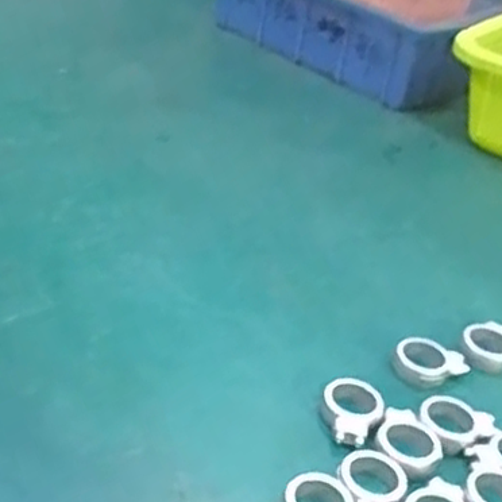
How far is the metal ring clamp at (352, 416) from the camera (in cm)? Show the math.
Edges: (352, 377), (352, 447)
True size ≈ 3.0 cm
Size in the image = 447 − 377 = 70 px
Focal length ≈ 830 px
Distance = focal length × true size / size in the image = 830 × 3.0 / 70 = 35.6 cm
